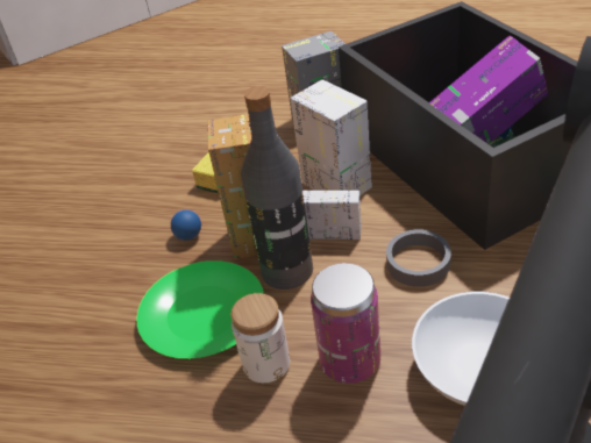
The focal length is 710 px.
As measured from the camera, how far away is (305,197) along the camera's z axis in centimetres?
104.1

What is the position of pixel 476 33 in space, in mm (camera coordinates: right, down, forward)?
(317, -331, 1226)

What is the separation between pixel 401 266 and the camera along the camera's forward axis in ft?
3.227

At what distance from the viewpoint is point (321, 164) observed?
1.105m

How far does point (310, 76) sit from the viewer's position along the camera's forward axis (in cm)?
121.3

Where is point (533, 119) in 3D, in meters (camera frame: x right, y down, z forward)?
(0.404, -0.174, 1.185)

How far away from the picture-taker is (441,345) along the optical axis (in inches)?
35.19

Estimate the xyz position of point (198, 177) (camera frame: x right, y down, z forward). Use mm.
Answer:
(-160, -73, 1184)

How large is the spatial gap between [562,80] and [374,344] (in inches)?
21.41

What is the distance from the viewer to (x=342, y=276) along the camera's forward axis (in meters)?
0.824

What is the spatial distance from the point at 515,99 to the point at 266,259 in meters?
0.438

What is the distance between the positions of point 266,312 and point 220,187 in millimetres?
216

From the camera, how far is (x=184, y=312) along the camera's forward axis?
99.6 centimetres

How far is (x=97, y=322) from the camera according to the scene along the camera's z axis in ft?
3.300

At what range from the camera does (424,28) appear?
1.222 metres
